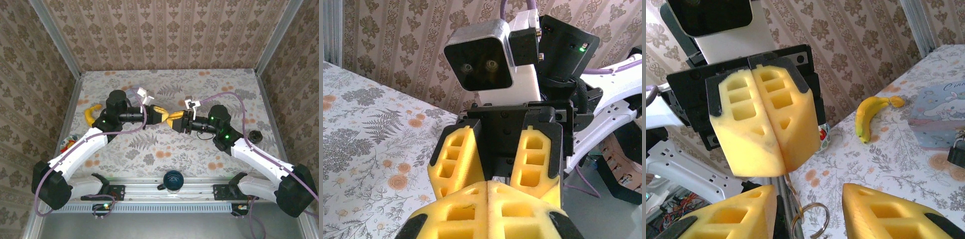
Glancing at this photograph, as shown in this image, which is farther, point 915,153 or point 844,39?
point 844,39

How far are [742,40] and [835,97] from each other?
0.638 metres

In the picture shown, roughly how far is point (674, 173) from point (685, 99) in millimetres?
318

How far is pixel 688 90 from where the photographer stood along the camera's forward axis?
13.2cm

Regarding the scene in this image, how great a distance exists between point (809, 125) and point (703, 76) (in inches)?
3.43

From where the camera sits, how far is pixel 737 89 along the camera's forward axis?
0.334 feet

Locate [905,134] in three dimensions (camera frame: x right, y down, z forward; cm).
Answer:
(24.3, 3.7, 47.9)

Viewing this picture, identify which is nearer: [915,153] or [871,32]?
[915,153]

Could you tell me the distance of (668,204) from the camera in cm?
104.8

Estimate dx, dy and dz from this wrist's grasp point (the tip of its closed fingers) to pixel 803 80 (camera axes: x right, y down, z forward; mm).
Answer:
(-3, -57, 13)

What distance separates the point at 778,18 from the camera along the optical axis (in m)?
0.624

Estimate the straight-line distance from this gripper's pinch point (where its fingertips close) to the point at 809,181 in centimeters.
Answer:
48.3

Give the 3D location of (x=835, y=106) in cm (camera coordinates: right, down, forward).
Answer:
(11.3, -4.9, 76.9)

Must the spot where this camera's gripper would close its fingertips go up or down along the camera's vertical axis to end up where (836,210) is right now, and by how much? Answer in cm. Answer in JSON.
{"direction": "down", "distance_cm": 16.7}

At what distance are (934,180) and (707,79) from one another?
403 millimetres

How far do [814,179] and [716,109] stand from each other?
1.619ft

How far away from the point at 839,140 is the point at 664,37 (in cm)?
60.7

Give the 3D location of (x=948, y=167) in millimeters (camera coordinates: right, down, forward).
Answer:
(263, 88, 356)

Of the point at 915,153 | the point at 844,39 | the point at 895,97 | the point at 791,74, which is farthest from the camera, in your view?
the point at 844,39

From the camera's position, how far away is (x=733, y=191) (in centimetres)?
40.9

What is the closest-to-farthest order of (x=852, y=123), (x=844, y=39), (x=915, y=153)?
1. (x=915, y=153)
2. (x=852, y=123)
3. (x=844, y=39)

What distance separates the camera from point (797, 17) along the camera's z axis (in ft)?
2.082

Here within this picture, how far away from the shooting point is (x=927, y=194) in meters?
0.342

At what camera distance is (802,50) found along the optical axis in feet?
0.514

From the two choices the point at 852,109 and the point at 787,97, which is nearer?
the point at 787,97

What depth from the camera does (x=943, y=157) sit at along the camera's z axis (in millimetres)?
375

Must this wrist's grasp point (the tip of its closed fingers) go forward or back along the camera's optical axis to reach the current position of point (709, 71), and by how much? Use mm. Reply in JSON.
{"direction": "forward", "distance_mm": 38}
